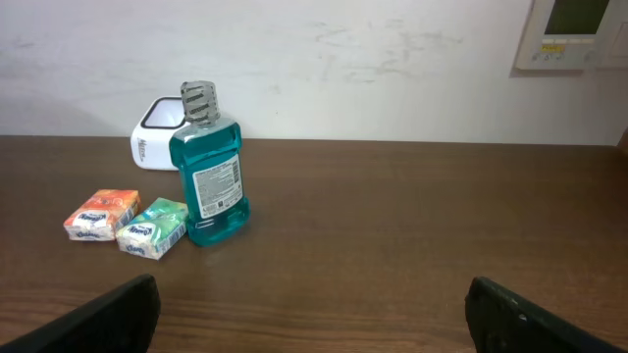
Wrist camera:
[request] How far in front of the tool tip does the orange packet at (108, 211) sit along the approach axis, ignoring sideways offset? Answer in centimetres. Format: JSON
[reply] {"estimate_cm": 24.6}
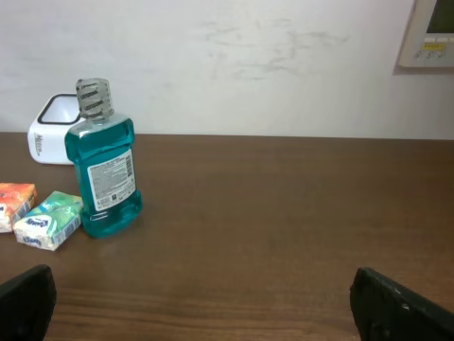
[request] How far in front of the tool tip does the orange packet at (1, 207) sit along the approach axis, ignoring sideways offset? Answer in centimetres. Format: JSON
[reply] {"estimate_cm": 23.8}
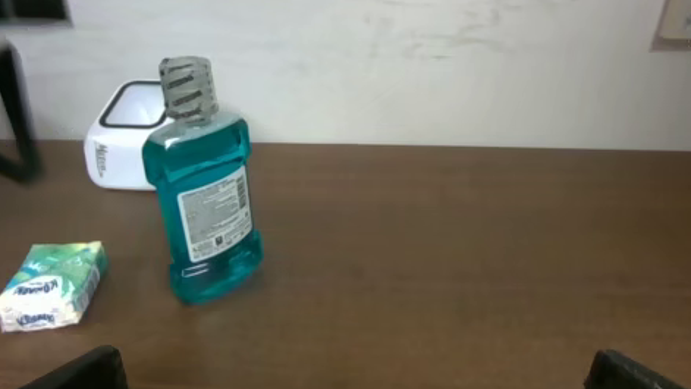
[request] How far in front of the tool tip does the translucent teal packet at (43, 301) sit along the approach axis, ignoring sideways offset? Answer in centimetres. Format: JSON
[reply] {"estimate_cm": 19.8}
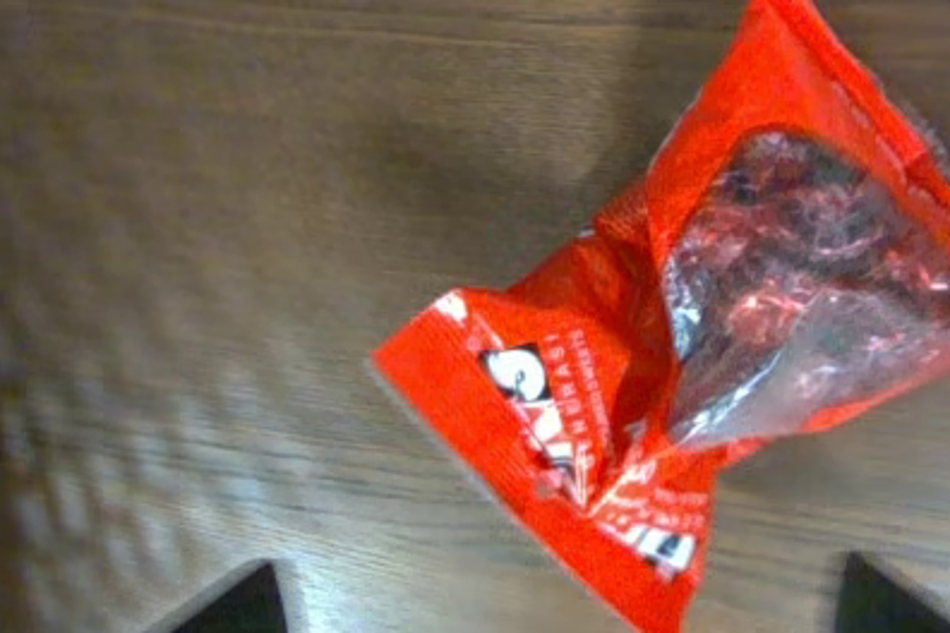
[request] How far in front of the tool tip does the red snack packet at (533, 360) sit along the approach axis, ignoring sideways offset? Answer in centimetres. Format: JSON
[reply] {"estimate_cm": 9.7}
